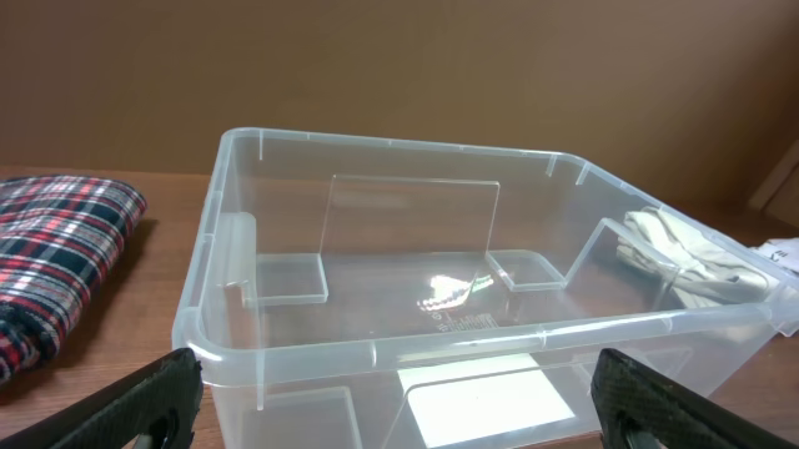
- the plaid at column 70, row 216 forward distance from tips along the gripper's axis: 0.239 m
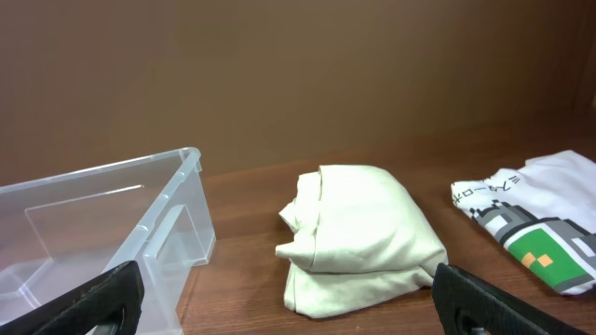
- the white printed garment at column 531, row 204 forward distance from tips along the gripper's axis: 0.214 m
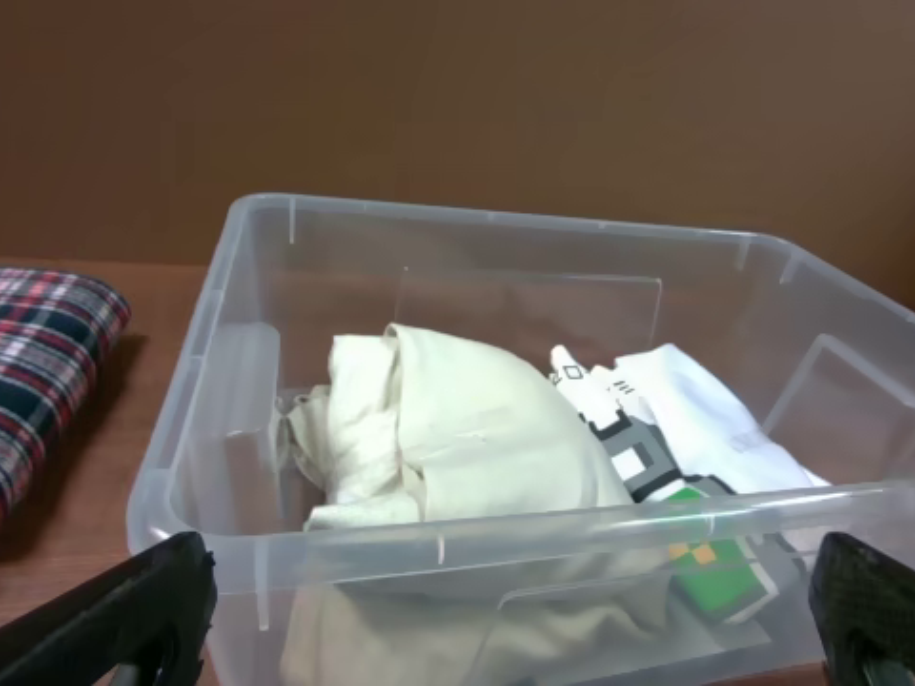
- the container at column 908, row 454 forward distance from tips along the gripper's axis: 0.227 m
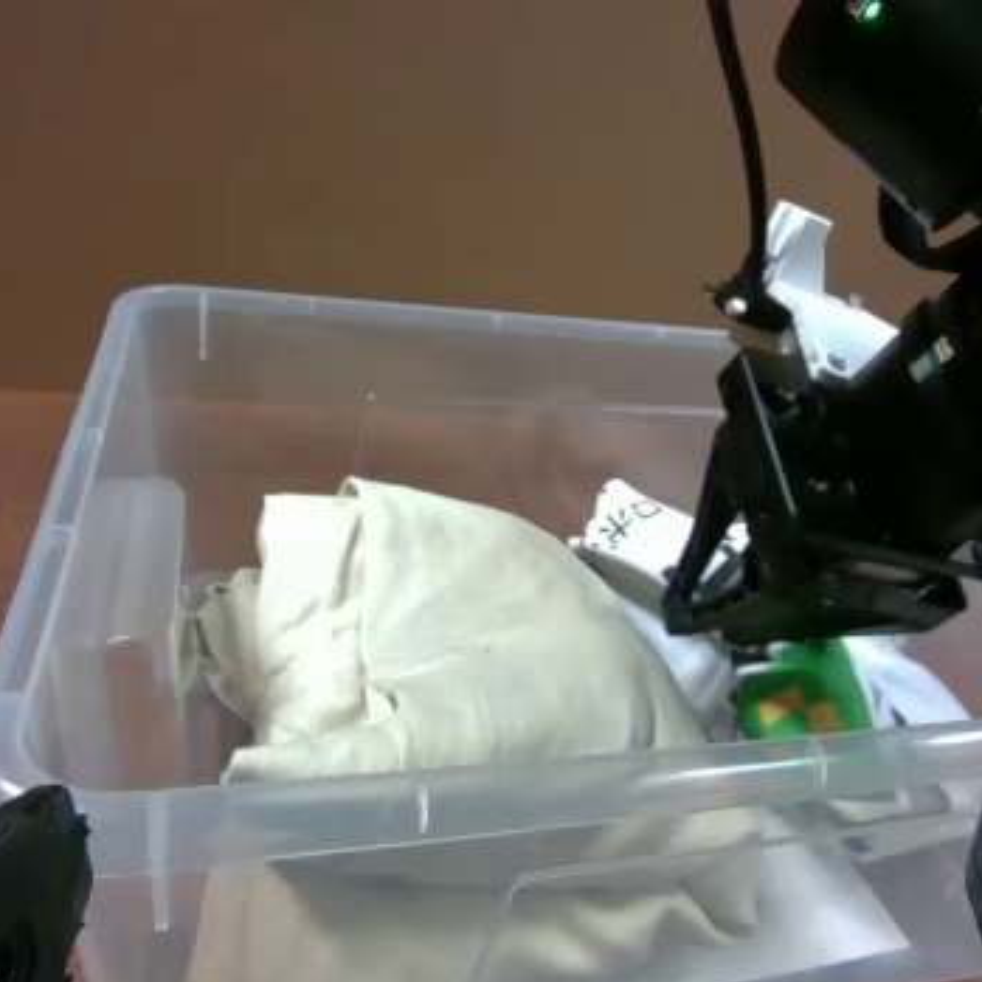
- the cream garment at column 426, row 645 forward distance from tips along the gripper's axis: 0.173 m
